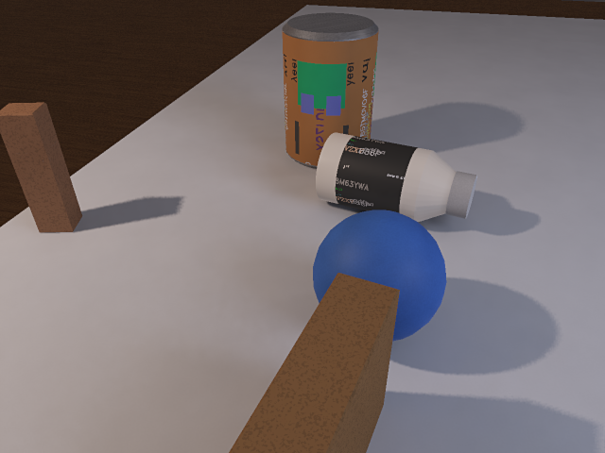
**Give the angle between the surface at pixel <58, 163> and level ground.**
90°

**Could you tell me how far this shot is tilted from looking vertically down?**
55°

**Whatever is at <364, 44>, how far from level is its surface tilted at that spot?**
90°

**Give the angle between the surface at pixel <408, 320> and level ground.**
90°

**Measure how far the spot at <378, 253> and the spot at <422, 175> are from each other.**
113 millimeters

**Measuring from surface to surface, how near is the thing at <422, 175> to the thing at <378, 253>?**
53 millimeters

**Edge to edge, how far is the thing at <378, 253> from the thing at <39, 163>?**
183 millimeters

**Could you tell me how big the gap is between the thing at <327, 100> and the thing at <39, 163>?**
171 millimeters

